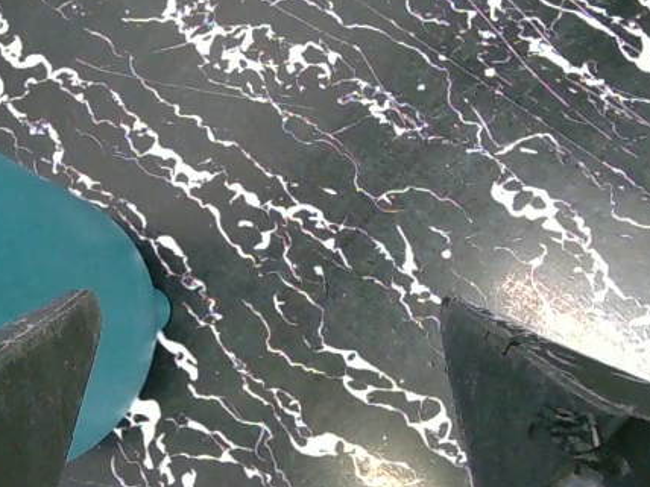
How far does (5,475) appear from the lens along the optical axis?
0.320 feet

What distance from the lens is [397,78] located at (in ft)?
1.475

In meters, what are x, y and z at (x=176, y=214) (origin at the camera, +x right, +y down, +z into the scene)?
(-0.119, -0.023, 0.467)

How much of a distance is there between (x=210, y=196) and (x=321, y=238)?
0.097 meters

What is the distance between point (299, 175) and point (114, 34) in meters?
0.224

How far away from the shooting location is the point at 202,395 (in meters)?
0.436

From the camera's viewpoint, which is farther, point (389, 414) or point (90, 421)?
point (389, 414)

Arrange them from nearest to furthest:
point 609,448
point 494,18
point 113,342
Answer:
point 609,448
point 113,342
point 494,18

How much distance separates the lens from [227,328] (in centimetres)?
44.2

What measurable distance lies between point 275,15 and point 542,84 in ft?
0.702

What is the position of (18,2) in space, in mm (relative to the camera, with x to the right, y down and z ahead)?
(-296, -234, 540)

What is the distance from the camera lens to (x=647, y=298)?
0.391 metres

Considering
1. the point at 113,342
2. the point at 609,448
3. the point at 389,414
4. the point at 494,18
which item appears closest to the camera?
the point at 609,448

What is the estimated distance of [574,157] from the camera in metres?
0.415

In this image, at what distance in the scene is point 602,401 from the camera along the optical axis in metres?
0.082

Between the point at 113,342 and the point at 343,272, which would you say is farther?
the point at 343,272

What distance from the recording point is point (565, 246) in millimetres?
406

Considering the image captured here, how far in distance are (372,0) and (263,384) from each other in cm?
30.6

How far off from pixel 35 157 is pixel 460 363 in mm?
482

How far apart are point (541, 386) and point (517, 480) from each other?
0.022 m

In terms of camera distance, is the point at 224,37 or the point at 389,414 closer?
the point at 389,414

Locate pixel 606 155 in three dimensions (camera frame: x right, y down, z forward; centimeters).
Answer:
(18.8, -5.9, 41.1)

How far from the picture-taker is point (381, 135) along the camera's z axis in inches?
17.48
